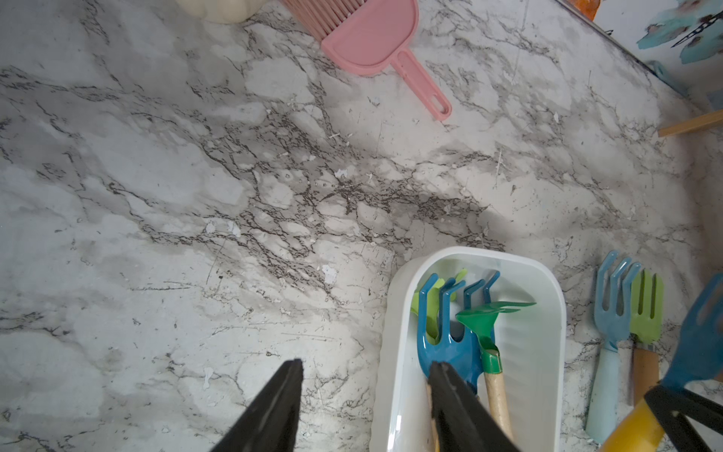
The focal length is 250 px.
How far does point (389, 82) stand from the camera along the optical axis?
260 millimetres

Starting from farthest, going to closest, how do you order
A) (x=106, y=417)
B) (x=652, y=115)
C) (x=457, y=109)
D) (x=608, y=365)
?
1. (x=652, y=115)
2. (x=608, y=365)
3. (x=457, y=109)
4. (x=106, y=417)

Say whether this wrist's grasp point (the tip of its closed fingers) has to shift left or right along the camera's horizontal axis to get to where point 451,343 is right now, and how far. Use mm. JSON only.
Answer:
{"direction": "right", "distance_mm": 81}

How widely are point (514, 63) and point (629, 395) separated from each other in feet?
1.459

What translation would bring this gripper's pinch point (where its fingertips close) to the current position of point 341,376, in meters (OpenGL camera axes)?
(-0.021, -0.076, -0.138)

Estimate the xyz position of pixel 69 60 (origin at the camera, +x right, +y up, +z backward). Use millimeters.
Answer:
(-216, 117, -186)

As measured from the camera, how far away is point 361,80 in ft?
0.825

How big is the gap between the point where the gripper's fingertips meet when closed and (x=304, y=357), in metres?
0.151

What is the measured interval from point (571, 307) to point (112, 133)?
1.648 feet

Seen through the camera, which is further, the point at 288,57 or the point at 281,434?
the point at 288,57

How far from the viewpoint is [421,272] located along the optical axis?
0.196m

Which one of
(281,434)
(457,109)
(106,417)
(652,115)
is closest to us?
(281,434)

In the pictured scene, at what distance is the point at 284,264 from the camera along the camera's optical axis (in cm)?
22.3

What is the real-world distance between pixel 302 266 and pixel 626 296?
0.429 metres

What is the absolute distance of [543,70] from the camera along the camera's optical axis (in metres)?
0.326

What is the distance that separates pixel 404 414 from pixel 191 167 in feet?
0.940

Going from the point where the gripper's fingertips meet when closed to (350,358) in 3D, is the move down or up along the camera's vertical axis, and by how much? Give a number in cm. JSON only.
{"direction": "down", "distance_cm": 6.2}

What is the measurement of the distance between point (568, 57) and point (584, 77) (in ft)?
0.116

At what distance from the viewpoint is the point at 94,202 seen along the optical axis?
187mm

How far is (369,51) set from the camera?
0.249 meters

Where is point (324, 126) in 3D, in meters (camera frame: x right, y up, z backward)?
(-0.037, 0.091, -0.239)

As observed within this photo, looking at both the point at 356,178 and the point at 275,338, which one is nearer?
the point at 275,338

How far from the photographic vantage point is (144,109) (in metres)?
0.198

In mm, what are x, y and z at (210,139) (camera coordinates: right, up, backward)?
(-128, 70, -210)

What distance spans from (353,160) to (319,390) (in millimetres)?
201

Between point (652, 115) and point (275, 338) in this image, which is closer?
point (275, 338)

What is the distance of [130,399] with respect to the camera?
7.40 inches
